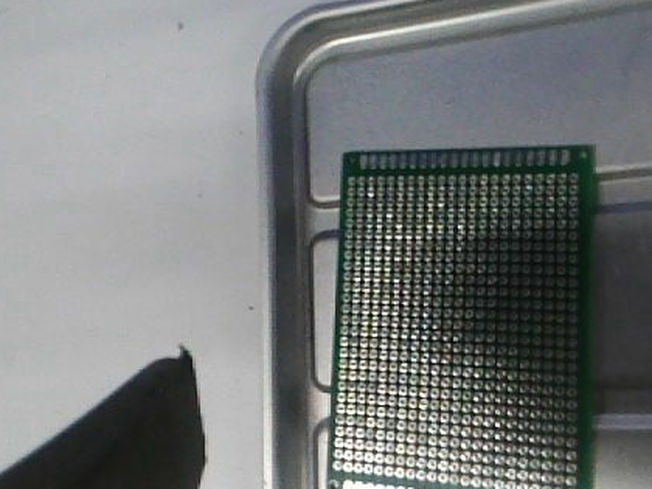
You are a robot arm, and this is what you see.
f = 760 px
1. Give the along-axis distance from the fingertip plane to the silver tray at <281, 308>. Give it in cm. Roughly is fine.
Around 7 cm forward.
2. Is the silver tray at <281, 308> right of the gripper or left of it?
For the silver tray at <281, 308>, it's left.
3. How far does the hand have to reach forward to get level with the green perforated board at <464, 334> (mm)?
The green perforated board at <464, 334>: 53 mm.
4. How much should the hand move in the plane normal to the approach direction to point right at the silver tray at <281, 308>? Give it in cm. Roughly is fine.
It's 4 cm left and 2 cm down in the gripper's frame.
